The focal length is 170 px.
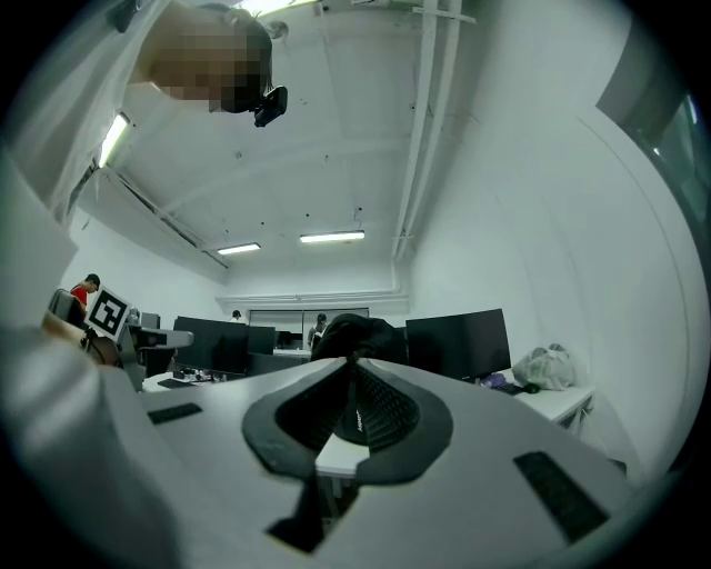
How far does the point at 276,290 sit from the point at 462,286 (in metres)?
3.990

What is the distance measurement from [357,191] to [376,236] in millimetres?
1205

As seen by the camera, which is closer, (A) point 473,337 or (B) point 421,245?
(A) point 473,337

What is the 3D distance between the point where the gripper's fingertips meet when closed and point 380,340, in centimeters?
39.9

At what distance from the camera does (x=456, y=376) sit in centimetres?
73.9

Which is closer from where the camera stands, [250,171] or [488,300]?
[488,300]

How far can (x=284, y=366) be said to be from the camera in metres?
0.959

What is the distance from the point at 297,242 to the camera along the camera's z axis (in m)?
3.822

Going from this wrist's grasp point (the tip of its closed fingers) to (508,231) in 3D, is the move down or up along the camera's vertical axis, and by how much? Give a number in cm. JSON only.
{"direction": "up", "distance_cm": 39.2}

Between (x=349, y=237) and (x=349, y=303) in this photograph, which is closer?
(x=349, y=237)

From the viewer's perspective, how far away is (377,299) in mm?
3742

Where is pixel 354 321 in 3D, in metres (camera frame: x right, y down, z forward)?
(-0.003, 0.125, 0.499)

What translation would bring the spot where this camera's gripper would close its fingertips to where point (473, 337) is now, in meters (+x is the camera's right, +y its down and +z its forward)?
(0.651, 0.257, 0.674)

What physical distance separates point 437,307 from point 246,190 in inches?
140.29

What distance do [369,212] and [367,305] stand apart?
80.79 inches

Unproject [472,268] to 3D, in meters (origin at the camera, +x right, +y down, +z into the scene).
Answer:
(1.105, -0.117, 1.397)

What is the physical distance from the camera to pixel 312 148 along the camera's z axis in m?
1.812

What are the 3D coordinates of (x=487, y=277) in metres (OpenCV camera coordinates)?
(1.092, -0.029, 1.187)

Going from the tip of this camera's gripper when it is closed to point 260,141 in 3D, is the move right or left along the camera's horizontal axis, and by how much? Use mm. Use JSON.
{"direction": "left", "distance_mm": 1219}

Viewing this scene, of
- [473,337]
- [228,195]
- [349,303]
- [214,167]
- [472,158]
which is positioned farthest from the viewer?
[349,303]

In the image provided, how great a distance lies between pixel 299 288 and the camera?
3942 millimetres

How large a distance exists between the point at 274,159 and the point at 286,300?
3000 mm

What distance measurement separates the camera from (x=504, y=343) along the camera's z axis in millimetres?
735

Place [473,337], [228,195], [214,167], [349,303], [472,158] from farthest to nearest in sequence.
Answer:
[349,303]
[228,195]
[214,167]
[472,158]
[473,337]

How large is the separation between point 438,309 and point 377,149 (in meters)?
2.344

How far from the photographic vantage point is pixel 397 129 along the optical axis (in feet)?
5.186

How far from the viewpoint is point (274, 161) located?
1.926 meters
